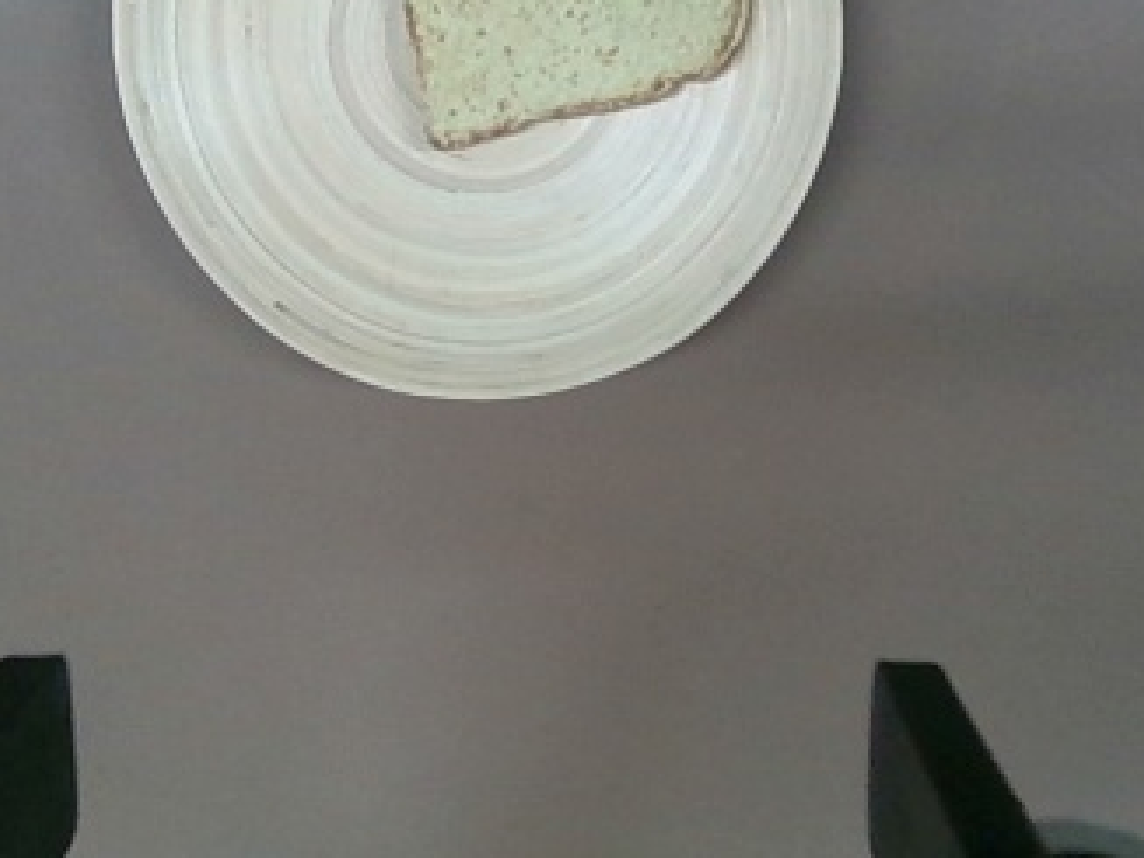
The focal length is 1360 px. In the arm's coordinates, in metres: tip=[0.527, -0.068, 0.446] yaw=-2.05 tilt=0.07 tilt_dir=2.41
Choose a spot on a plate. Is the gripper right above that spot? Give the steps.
Plate: pixel (533, 264)
Going straight down, the gripper lands at: (550, 217)
Error right in the image ≈ -0.007 m
Error up in the image ≈ -0.021 m
Image right, in the arm's axes = (cos(yaw), sin(yaw)) = (cos(-2.05), sin(-2.05)) = (-0.461, -0.887)
Image up, in the arm's axes = (-sin(yaw), cos(yaw)) = (0.887, -0.461)
Move = error right * image right + error up * image up = -0.007 * (-0.461, -0.887) + (-0.021) * (0.887, -0.461) = (-0.015, 0.016) m
Goal = tip + move = (0.527, -0.068) + (-0.015, 0.016) = (0.512, -0.052) m
Distance to move = sqrt((-0.015)^2 + 0.016^2) = 0.022 m
Lined up (within 0.02 m)? 0.022 >= 0.02, so no
